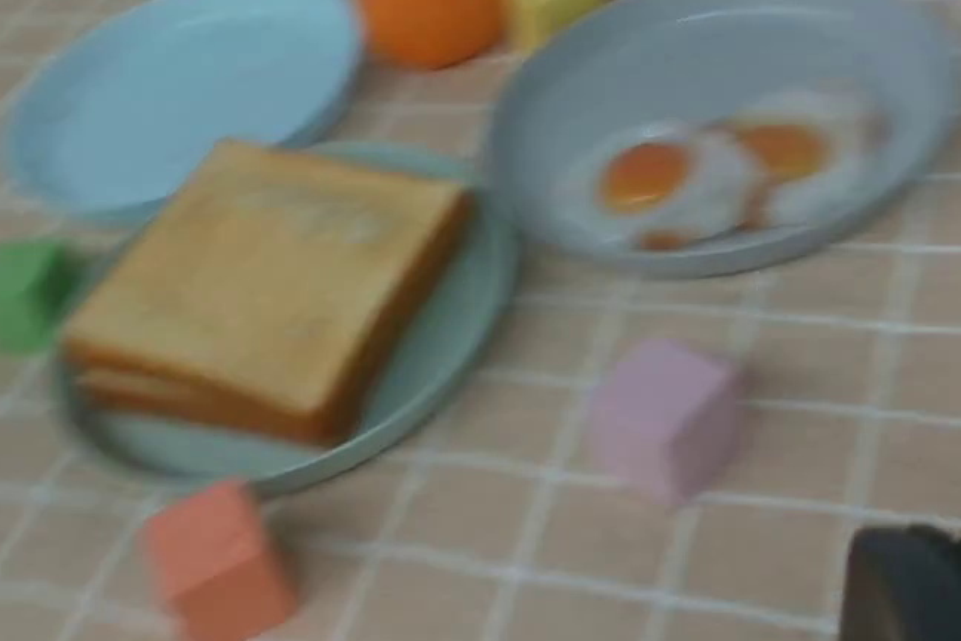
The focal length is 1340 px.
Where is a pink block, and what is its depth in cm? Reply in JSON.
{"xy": [666, 399], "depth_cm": 41.3}
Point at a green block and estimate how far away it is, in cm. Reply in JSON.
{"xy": [27, 273], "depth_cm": 55.8}
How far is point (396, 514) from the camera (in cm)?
45.4
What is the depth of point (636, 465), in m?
0.42
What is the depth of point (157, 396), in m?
0.50
